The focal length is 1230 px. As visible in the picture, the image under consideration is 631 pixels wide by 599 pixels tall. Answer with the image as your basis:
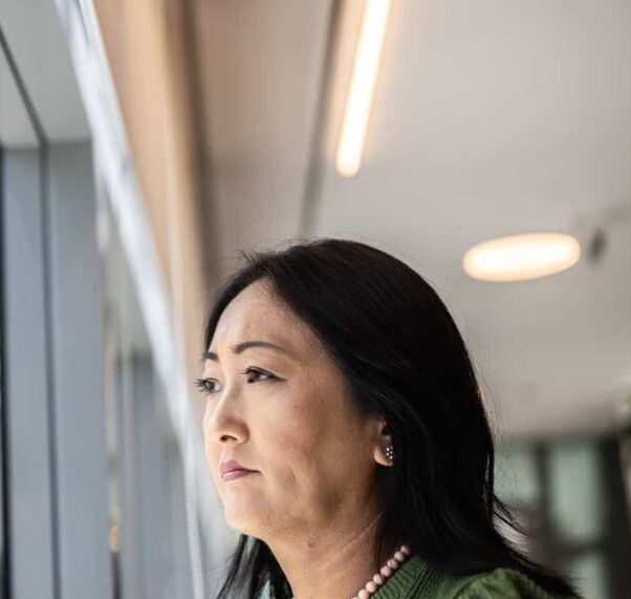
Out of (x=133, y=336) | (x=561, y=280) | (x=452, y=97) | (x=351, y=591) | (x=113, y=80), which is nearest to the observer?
(x=351, y=591)

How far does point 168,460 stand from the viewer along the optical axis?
436 cm

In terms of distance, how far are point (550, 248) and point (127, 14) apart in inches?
111

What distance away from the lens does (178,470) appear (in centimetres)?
474

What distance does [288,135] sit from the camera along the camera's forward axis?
13.1 feet

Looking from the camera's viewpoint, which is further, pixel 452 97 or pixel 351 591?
pixel 452 97

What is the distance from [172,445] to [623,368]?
180 inches

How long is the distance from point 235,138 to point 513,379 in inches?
188

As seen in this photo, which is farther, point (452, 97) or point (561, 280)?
point (561, 280)

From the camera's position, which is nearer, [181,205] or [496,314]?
[181,205]

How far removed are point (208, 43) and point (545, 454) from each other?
8.67 metres

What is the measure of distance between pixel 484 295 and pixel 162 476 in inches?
106

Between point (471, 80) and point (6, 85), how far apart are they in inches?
90.8

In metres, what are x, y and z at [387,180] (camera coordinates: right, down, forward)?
(0.26, -0.43, 4.49)

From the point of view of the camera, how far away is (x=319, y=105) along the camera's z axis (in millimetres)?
3771

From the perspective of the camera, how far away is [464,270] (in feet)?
18.4

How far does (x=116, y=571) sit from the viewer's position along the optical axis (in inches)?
68.5

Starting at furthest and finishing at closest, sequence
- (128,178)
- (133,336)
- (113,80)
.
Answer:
(133,336) > (128,178) > (113,80)

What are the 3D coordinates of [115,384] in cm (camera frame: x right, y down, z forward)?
(-33, 14, 201)

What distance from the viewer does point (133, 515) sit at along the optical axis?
2266 millimetres

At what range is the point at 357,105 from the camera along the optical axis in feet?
10.6

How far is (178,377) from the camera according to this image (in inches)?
134

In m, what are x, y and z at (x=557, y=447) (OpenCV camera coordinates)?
(2.23, 1.37, 11.41)
